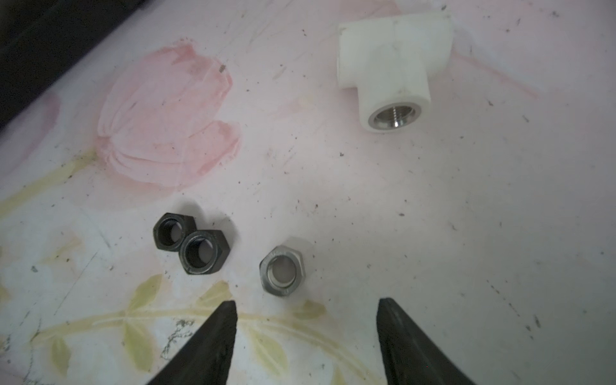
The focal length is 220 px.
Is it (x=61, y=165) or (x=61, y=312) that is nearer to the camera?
(x=61, y=312)

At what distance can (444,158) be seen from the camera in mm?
140

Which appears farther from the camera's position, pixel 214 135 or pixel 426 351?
pixel 214 135

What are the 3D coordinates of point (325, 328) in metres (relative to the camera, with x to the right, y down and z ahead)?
(0.012, 0.074, 0.124)

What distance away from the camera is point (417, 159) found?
0.14 m

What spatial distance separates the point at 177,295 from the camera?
0.438 ft

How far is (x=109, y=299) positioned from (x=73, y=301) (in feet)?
0.08

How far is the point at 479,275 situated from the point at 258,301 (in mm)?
129

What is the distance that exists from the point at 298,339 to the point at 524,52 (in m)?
0.23

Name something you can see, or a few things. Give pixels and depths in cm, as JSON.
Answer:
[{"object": "white T-shaped pipe fitting", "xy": [393, 65], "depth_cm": 12.1}, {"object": "silver nut", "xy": [282, 271], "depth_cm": 13.1}]

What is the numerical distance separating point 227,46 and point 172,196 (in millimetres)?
117

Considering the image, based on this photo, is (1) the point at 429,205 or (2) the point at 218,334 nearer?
(2) the point at 218,334

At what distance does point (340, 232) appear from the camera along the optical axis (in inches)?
5.30

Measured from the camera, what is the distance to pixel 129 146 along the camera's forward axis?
0.16m

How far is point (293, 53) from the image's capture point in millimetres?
166

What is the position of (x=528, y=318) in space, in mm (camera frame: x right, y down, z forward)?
(122, 66, 117)

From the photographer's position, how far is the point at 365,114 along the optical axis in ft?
0.41

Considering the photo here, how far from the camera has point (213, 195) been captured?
0.477ft
